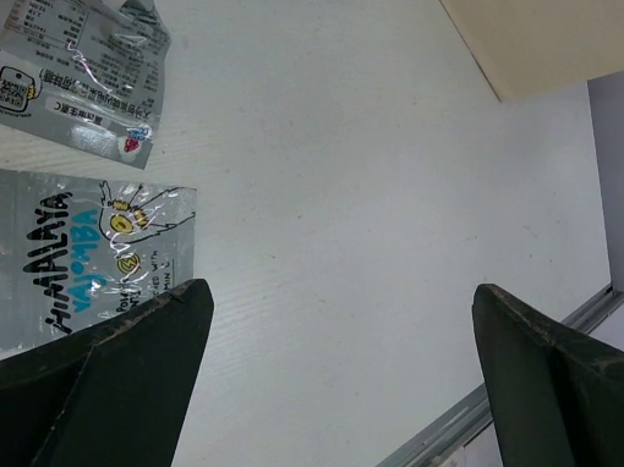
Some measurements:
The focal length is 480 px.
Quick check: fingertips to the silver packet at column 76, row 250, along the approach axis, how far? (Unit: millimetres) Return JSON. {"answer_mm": 75}
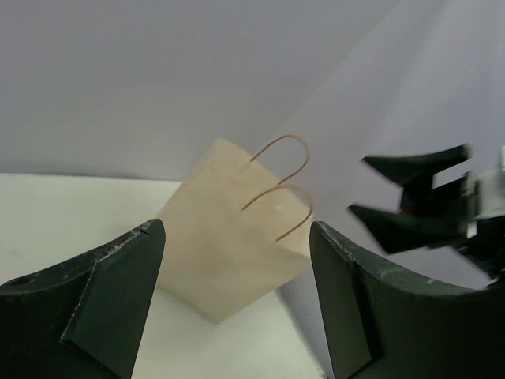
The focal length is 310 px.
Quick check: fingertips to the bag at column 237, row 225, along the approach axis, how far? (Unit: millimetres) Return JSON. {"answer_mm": 212}
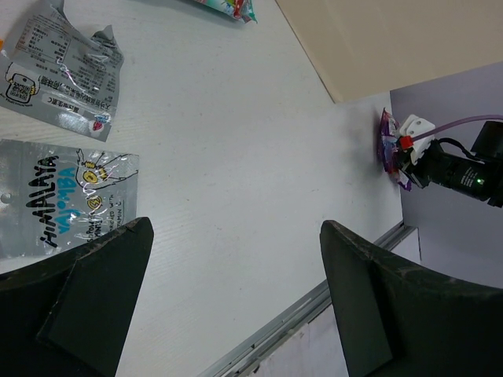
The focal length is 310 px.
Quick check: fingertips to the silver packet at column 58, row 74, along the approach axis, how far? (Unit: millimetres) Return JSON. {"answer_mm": 152}
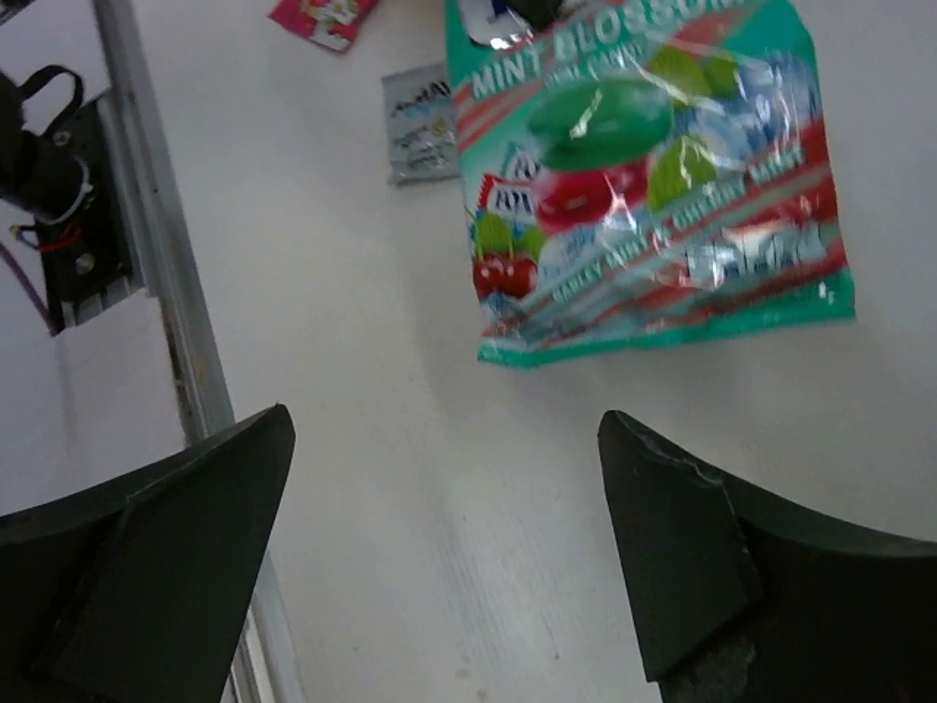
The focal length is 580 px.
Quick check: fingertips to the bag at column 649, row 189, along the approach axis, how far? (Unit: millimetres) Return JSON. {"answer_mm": 83}
